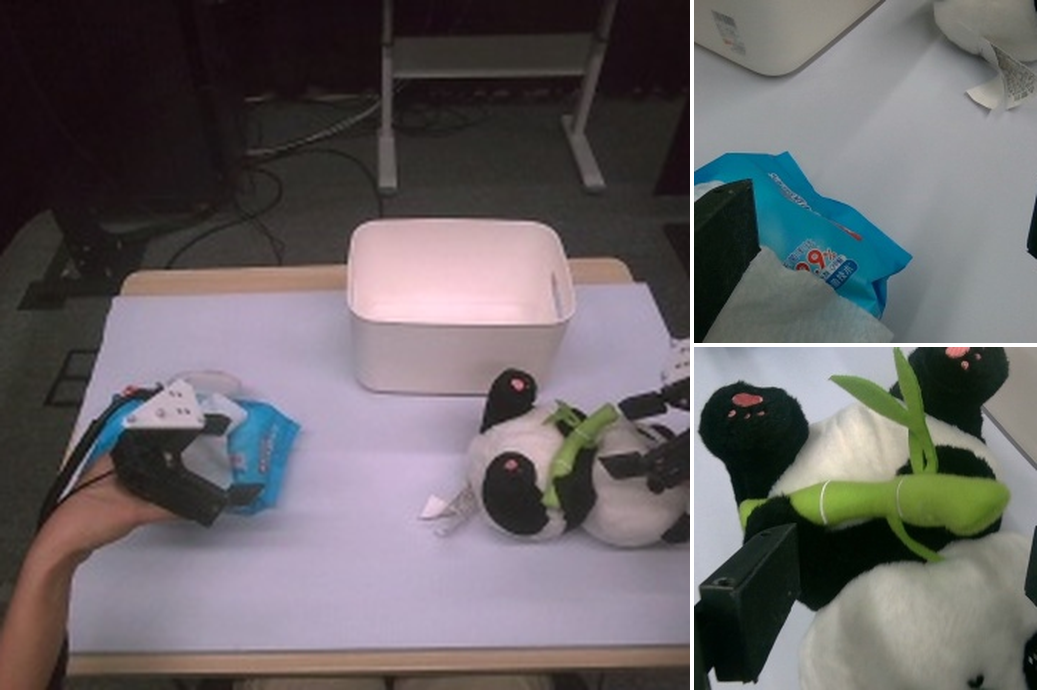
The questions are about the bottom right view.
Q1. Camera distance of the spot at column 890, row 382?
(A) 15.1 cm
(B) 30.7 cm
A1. (B)

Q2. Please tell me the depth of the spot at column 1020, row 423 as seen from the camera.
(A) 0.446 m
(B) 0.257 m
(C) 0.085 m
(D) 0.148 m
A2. (B)

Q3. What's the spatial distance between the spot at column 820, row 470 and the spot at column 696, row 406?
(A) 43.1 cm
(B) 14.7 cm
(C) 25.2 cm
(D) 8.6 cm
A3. (C)

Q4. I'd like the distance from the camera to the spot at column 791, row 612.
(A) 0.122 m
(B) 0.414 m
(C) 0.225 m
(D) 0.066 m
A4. (C)

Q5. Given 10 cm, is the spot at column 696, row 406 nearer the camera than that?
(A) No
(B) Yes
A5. (A)

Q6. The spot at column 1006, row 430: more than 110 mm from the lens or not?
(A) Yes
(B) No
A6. (A)

